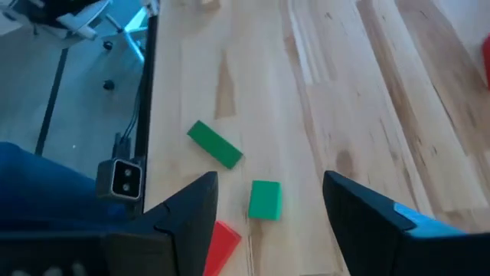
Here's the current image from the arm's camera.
What translation, sideways and vertical only, points the jaws at the light wood slab? Measure in cm. Leave out the unit. Count left and up as positive.
(-9.4, 1.2)
The red block at x=225, y=240 — how much sideways and how much up or down to line up? Measure in cm. Leave out the unit. Count left and up as positive.
(3.6, -13.2)
Are my finger tips less than 38 cm off from the green block at x=208, y=139? True or false?
True
Along the approach direction, how far is the light wood slab past the fingertips? Measure in cm. Leave out the unit.
21.2
How far is the red block at x=225, y=240 beyond where the jaws currently end, along the gripper axis? Measure in cm. Leave out the unit.
10.7
